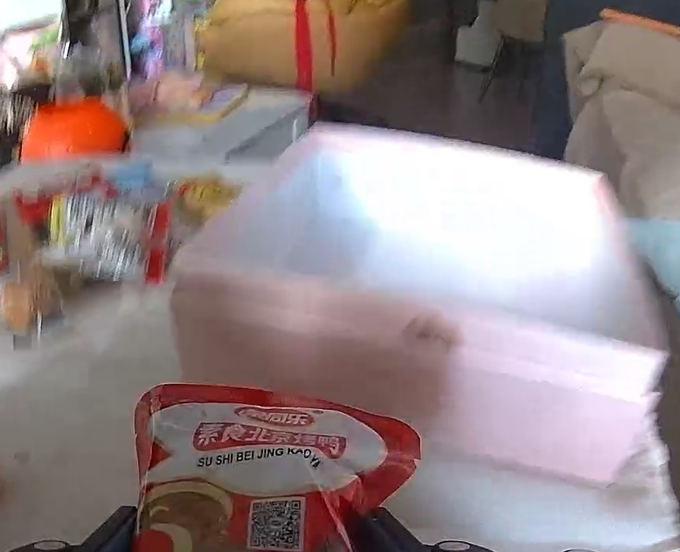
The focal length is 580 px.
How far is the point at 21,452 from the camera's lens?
0.21 m

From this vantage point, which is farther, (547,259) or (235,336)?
(547,259)

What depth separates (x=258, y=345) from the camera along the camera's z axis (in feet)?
0.78

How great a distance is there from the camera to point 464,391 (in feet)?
0.72

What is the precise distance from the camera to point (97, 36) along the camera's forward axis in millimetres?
2564

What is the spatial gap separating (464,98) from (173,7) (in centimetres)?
182.7

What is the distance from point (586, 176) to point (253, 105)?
0.92 m

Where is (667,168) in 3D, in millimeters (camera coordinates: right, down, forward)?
(583, -213, 903)

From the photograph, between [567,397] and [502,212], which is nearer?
[567,397]

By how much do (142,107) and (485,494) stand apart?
3.389 feet

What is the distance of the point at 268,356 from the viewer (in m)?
0.24

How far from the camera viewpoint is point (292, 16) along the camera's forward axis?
1.73 metres

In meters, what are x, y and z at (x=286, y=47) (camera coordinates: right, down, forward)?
(-0.149, -0.751, 1.789)

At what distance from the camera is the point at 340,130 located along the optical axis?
37.6cm

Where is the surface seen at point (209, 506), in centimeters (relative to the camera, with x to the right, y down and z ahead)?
(-2.5, 4.5, 10.4)

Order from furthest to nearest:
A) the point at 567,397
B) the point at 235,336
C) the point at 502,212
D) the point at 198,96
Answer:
the point at 198,96 > the point at 502,212 > the point at 235,336 > the point at 567,397

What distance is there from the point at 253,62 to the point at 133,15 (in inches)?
63.94

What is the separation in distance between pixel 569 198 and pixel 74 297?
1.031 feet

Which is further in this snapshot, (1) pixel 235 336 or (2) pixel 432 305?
(1) pixel 235 336

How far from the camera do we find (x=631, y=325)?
8.44 inches

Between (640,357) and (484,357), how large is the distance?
0.06 m

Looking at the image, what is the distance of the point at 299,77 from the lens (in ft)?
6.12

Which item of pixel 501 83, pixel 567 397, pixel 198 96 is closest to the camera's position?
pixel 567 397
